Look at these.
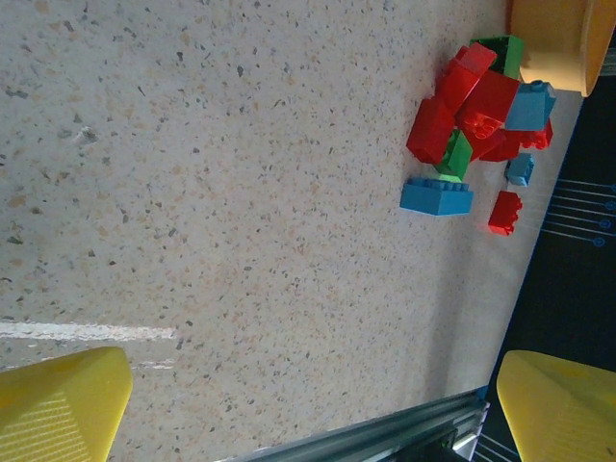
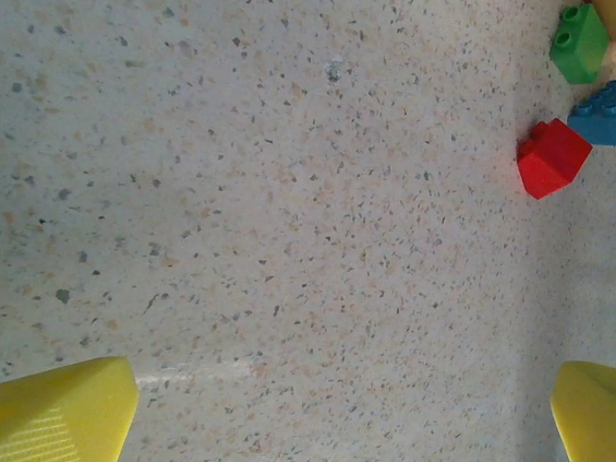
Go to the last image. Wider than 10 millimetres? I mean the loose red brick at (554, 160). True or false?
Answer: true
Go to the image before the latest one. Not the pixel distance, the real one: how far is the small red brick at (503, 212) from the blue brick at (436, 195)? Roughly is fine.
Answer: about 241 millimetres
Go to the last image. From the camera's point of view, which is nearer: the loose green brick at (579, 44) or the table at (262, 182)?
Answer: the table
